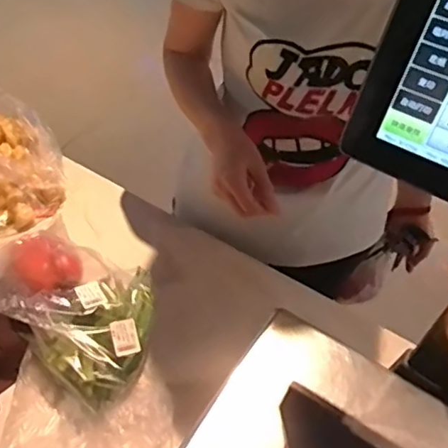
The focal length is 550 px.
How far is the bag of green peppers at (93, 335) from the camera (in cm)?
67.6
